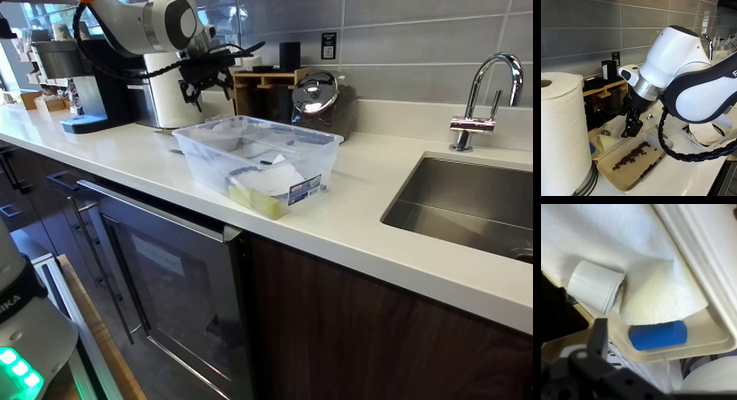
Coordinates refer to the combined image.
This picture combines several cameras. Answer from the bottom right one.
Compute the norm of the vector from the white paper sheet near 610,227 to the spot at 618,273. 39 millimeters
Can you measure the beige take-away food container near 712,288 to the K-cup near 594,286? 99 millimeters
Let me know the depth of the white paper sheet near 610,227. 192 millimeters
